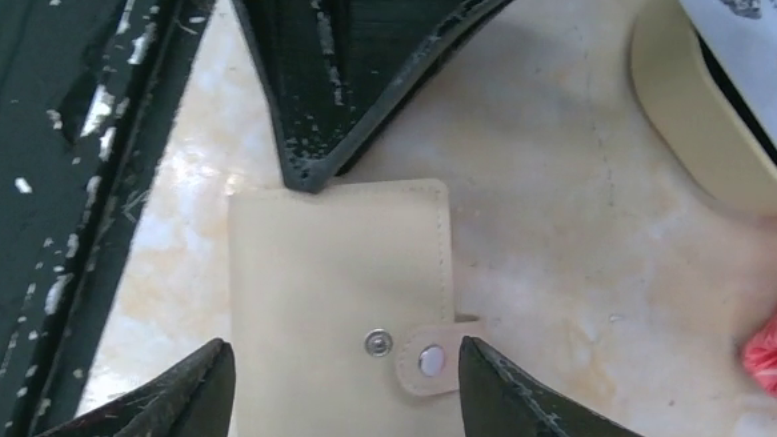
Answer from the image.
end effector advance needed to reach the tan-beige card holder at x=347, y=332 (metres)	0.03
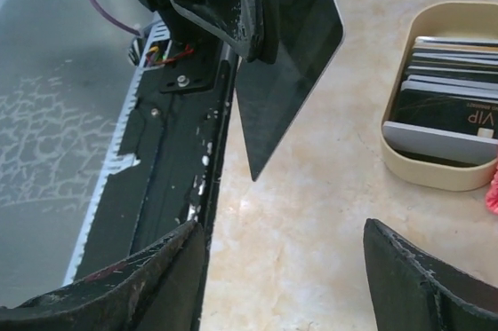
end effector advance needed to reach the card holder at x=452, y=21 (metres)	0.29
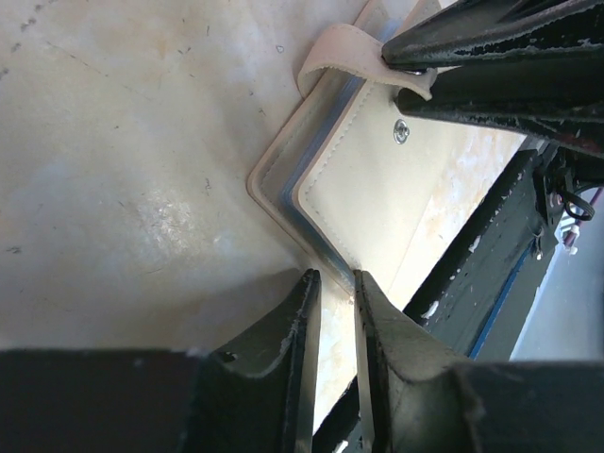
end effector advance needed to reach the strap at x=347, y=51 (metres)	0.05
